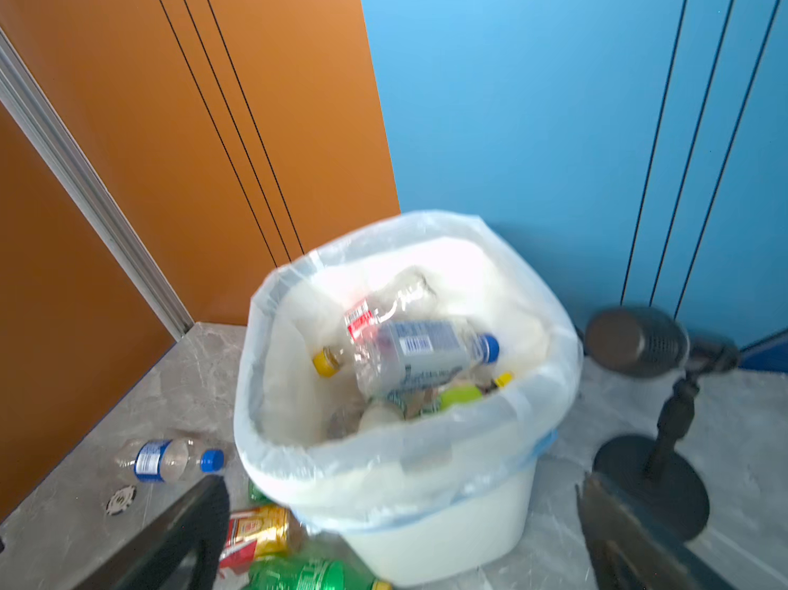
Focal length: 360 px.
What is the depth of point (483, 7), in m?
0.378
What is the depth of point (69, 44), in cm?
53.7
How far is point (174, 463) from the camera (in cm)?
52.3
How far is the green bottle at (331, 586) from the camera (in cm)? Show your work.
Real size ≈ 15.6 cm
Opposite edges: (244, 586), (391, 586)
Apparent size = 391 - 244 = 147 px
Depth = focal length * real size / apparent size = 360 * 15.6 / 147 = 38.2 cm
